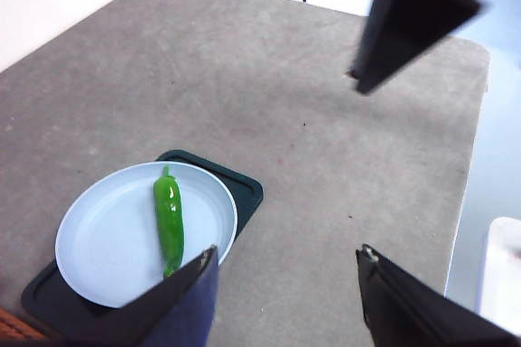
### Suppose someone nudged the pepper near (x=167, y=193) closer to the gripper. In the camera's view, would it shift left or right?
Right.

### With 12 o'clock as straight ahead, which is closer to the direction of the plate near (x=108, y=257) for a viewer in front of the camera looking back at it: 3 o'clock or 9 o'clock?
3 o'clock.

